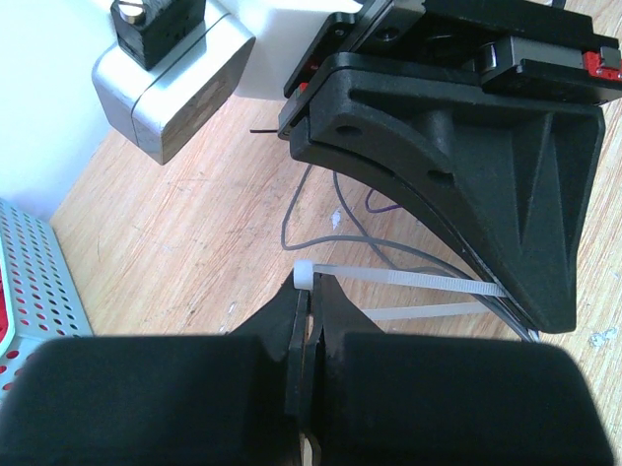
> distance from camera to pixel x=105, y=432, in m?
Approximately 0.030 meters.
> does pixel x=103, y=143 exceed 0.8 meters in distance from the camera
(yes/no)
No.
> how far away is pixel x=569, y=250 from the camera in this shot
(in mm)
Approximately 128 millimeters.
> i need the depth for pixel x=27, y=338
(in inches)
Approximately 11.4 inches.
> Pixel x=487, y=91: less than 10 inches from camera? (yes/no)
Yes.
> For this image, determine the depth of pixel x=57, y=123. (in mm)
Approximately 564 millimeters.
